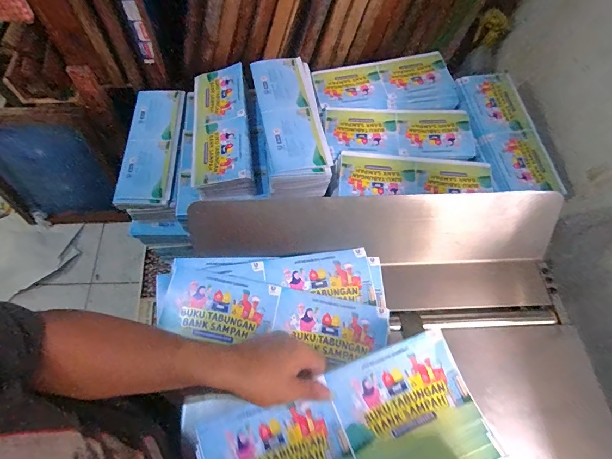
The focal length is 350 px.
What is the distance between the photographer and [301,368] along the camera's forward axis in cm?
39.0

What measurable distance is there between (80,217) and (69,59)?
0.73 m

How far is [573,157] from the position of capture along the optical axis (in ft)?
2.54

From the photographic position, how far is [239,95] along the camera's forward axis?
772 millimetres

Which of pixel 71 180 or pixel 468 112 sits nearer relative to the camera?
pixel 468 112

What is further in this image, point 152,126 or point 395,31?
point 395,31

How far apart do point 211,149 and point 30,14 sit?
2.155 ft

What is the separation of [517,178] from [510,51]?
16.64 inches

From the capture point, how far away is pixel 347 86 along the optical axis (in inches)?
32.46

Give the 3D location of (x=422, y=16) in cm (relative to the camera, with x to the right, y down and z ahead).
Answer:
(30.7, -56.5, 96.6)

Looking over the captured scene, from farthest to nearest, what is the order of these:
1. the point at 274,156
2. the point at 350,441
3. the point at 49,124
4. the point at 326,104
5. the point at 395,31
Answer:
the point at 49,124 > the point at 395,31 > the point at 326,104 > the point at 274,156 > the point at 350,441

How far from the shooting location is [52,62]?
0.98 metres

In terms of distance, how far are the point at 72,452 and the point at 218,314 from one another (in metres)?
0.25

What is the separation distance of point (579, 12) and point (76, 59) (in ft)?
4.08

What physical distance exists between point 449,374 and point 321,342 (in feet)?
0.51

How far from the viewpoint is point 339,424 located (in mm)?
400

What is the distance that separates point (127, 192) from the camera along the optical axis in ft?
2.45

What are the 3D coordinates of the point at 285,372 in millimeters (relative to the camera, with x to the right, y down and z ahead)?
(-23, 152, 376)

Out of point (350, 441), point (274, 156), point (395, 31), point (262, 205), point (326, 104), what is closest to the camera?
point (350, 441)

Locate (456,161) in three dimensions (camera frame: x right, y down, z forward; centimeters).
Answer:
(31.0, -14.0, 75.9)

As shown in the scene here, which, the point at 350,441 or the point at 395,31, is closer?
the point at 350,441

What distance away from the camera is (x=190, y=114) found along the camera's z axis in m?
0.83

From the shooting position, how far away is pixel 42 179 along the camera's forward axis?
1.38m
